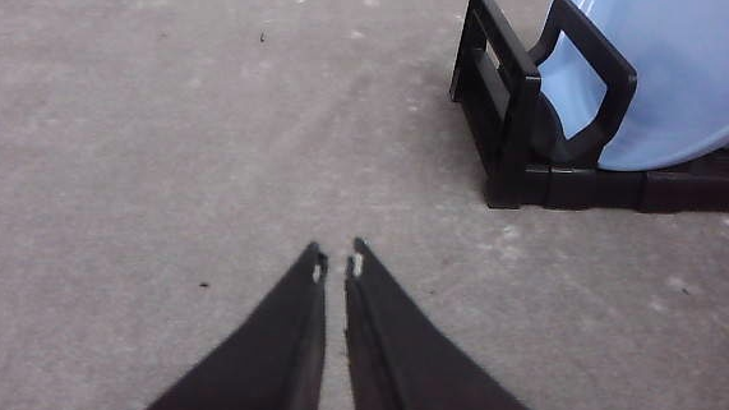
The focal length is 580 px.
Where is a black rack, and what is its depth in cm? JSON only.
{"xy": [534, 166], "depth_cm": 30.7}
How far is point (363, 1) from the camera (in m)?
0.54
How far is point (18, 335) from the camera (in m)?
0.23
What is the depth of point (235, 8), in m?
0.51
